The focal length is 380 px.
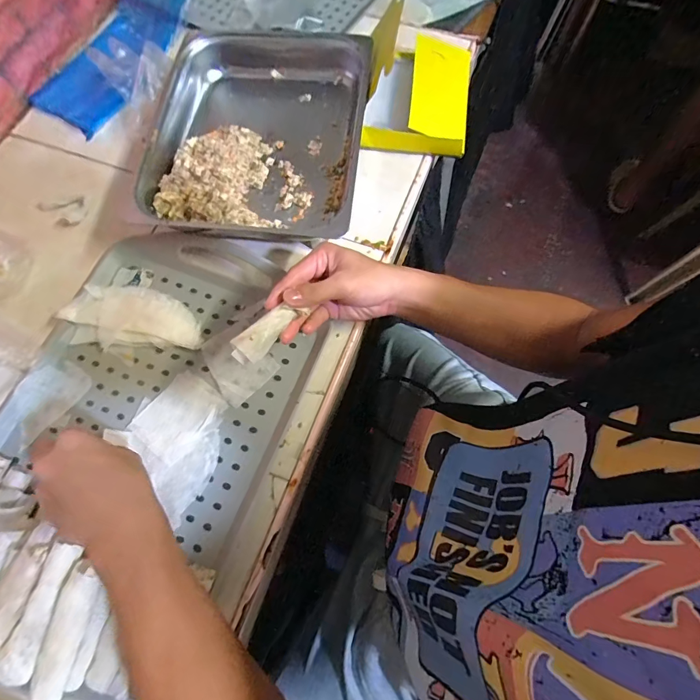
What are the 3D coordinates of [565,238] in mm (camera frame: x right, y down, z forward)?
(871, -452, 1544)

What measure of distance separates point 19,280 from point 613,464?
648 mm

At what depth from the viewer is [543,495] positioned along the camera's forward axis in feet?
1.04

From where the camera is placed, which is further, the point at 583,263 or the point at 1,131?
the point at 583,263

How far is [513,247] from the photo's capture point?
4.926ft

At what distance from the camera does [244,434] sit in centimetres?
42.0

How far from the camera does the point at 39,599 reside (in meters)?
0.31

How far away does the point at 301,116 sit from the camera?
1.735ft

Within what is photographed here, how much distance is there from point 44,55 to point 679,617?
0.91 meters

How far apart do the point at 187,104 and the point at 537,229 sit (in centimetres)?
139.7

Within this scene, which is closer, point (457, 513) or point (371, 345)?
point (457, 513)

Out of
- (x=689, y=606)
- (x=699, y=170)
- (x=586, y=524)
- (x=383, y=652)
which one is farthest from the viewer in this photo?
(x=699, y=170)

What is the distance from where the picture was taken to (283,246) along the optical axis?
48.9cm

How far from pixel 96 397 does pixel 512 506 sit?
0.46 metres

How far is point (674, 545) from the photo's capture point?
0.20 meters

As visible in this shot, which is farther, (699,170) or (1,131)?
(699,170)

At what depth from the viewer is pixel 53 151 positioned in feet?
1.79

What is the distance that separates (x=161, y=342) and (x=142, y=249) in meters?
0.13

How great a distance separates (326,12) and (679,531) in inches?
31.15

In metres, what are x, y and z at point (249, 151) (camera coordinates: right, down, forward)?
(-0.130, -0.257, 0.492)

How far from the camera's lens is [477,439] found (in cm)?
43.0

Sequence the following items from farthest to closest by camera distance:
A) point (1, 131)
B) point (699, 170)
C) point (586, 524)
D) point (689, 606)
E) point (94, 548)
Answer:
1. point (699, 170)
2. point (1, 131)
3. point (94, 548)
4. point (586, 524)
5. point (689, 606)

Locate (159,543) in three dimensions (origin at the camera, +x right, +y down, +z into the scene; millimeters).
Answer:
(-148, 151, 296)
